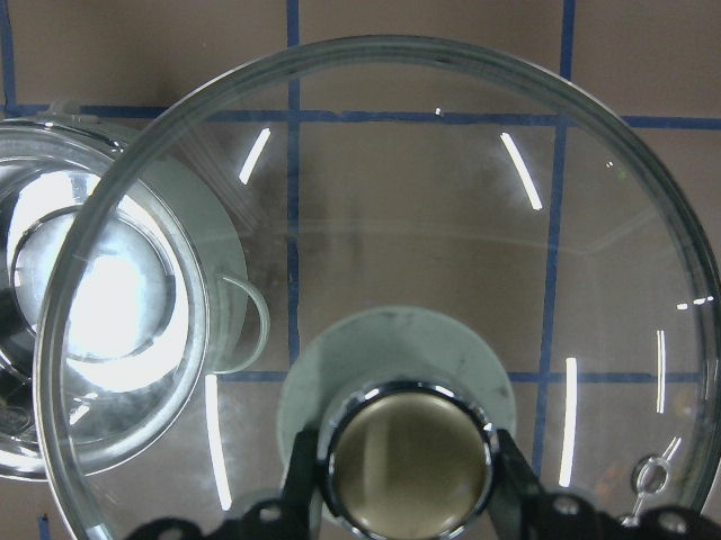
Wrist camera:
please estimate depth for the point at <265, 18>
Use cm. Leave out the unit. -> 43.8
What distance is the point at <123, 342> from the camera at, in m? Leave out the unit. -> 0.438
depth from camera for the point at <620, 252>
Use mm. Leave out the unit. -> 479
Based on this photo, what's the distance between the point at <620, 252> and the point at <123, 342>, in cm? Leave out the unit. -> 44.7
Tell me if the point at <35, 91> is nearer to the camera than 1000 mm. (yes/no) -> yes
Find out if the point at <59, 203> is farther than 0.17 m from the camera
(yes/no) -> yes
